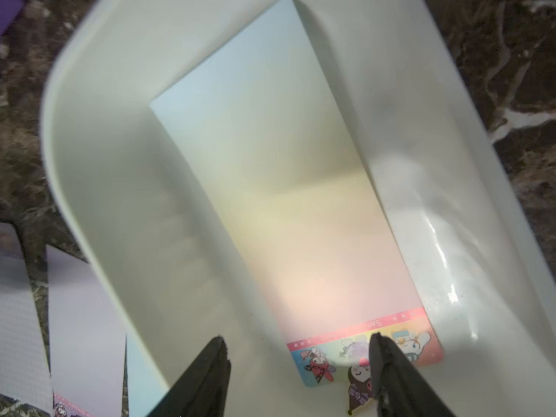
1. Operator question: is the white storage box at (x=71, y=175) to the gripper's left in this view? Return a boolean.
true
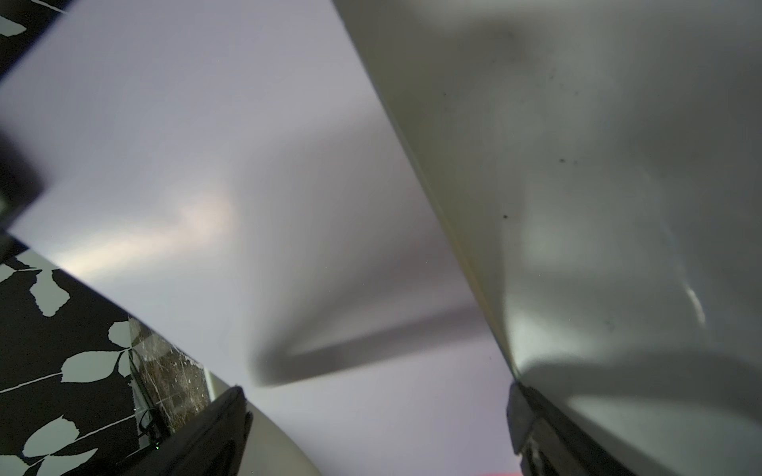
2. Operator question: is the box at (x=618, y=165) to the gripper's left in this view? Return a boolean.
false
